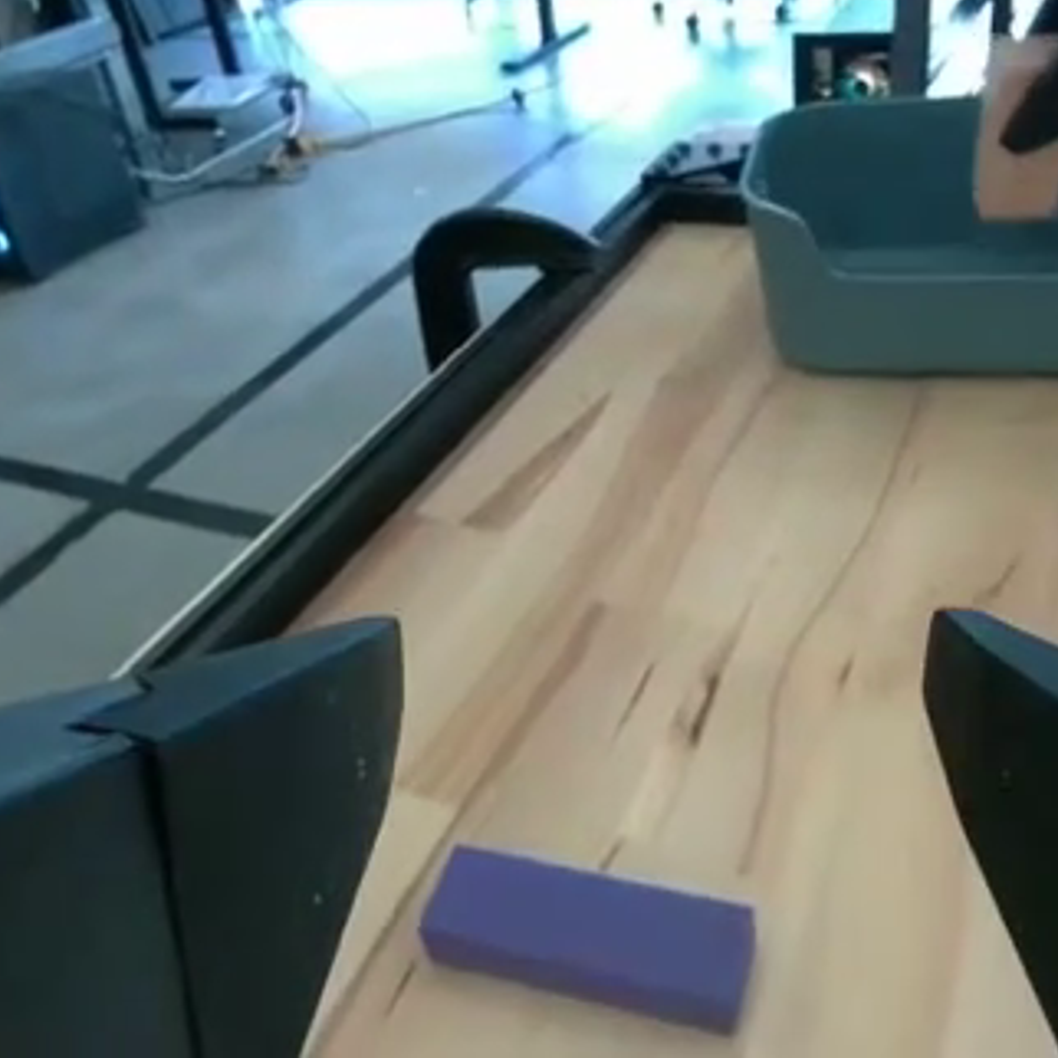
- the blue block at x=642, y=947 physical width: 1.0 inches
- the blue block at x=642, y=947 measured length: 3.0 inches
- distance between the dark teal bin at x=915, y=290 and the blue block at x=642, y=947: 11.2 inches
